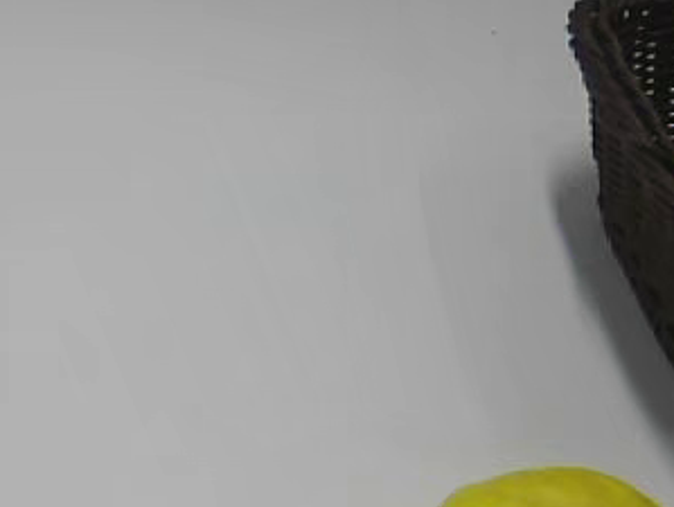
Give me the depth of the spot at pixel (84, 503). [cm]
42.3
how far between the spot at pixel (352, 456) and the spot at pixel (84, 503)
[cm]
11.0
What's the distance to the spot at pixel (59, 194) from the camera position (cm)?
56.4
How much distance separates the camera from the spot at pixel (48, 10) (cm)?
69.9
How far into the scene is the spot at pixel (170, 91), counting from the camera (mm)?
638
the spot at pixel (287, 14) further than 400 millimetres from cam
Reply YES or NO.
YES.
